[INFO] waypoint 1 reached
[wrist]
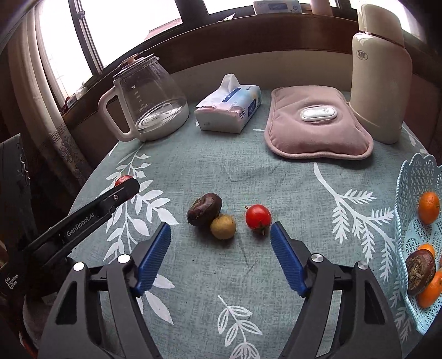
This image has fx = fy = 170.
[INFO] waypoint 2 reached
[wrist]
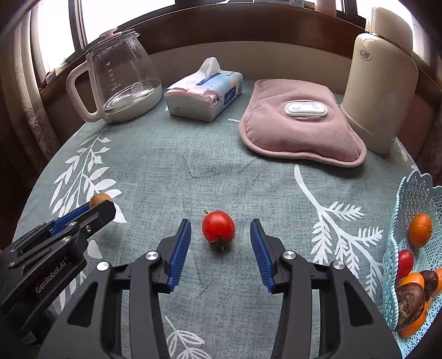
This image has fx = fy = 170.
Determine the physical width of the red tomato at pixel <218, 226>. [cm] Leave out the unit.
2.5
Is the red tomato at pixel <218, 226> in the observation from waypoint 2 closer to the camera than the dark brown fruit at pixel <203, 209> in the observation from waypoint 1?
yes
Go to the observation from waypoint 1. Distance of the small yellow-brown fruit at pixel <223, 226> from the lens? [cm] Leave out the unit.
16.1
